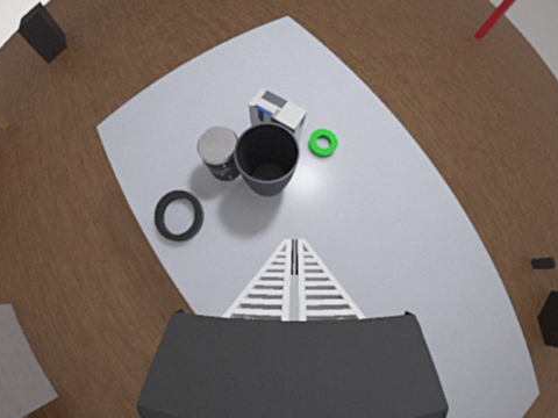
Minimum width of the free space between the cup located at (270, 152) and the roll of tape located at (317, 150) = 2.8 in
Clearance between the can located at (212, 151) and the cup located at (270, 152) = 0.3 in
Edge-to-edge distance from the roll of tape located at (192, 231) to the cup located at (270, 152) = 4.1 in
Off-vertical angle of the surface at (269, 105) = 90 degrees
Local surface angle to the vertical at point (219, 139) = 90 degrees
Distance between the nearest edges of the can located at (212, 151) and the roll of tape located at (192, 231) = 2.2 in
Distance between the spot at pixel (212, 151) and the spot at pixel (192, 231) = 6.4 in
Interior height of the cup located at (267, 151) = 5.7 in
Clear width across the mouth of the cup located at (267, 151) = 3.7 in
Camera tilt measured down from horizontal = 79 degrees
